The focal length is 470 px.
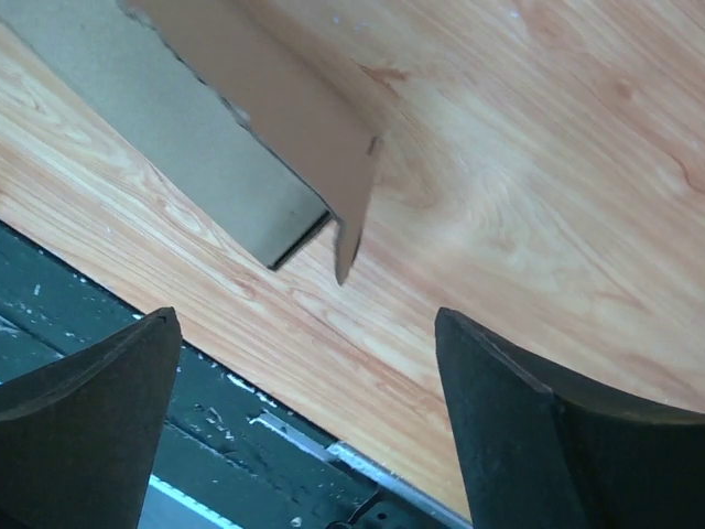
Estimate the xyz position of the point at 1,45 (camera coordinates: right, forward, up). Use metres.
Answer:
(-0.191, 0.237, 0.119)

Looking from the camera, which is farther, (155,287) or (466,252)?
(155,287)

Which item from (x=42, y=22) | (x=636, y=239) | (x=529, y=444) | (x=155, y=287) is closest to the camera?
(x=529, y=444)

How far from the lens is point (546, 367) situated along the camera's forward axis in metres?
0.098

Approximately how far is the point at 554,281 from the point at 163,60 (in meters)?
0.226

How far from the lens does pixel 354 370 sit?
0.304 m

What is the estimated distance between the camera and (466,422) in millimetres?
121

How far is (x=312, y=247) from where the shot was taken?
0.898 feet

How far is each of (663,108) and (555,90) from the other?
0.165 ft

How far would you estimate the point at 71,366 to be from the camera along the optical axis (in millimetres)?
91

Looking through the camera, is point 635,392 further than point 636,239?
Yes

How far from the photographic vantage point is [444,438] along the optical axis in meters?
0.320

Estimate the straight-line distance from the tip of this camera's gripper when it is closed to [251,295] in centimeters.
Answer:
14.6

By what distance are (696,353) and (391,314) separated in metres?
0.171

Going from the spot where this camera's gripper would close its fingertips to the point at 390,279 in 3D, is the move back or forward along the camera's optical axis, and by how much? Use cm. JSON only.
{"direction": "forward", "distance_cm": 13.0}

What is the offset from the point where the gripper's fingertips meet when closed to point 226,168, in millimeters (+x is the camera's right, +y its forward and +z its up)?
(-23, 10, 50)

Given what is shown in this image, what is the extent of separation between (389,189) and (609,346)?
6.21 inches

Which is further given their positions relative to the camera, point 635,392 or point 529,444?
point 635,392

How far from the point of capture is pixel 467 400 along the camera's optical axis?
0.396 feet

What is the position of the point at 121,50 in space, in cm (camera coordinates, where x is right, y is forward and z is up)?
(-7.6, 14.7, 7.0)

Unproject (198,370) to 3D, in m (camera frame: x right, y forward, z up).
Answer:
(-0.104, 0.310, -0.072)

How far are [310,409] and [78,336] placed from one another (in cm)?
16.5

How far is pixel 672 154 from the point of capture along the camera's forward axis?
24.4 centimetres

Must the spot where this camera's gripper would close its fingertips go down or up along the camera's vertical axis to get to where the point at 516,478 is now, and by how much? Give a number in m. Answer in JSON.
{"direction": "down", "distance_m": 0.024}

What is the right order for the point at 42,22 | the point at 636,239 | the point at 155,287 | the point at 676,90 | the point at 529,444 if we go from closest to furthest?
the point at 529,444 → the point at 42,22 → the point at 676,90 → the point at 636,239 → the point at 155,287

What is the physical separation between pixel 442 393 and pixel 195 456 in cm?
18.3

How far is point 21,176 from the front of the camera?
26.6 centimetres
